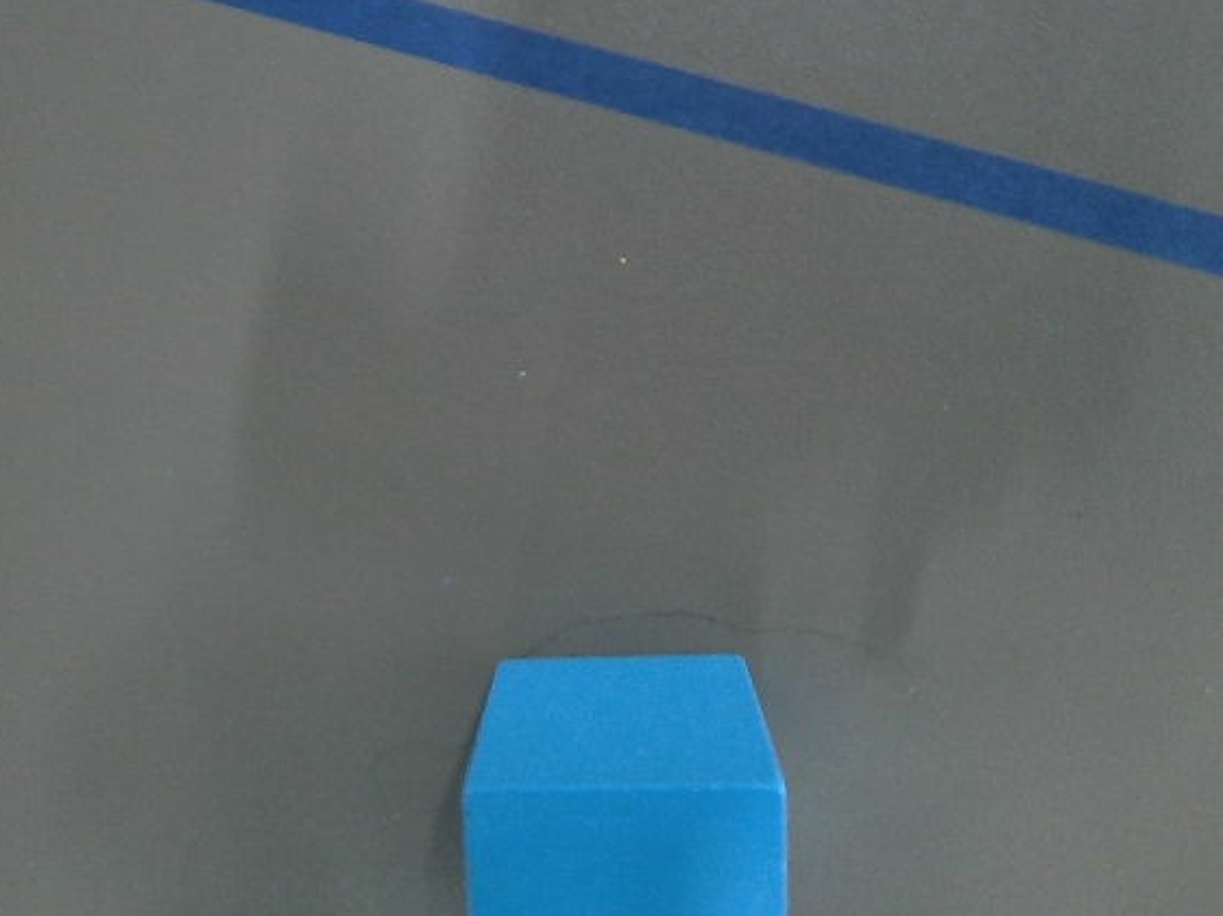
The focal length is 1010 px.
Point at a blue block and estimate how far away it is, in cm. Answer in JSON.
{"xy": [624, 794], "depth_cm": 15.1}
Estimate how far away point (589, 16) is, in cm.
18.7
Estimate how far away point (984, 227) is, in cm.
18.5
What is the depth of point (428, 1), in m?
0.189
